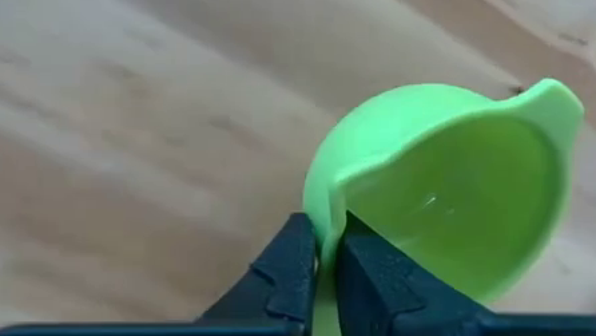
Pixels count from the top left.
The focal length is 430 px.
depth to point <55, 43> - 5.2 in.
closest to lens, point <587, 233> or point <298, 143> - Point <298, 143>.
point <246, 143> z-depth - 6.0 in.
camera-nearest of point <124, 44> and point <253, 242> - Point <124, 44>.
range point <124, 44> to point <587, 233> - 8.0 in.
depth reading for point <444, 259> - 5.3 in.
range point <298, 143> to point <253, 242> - 1.7 in.
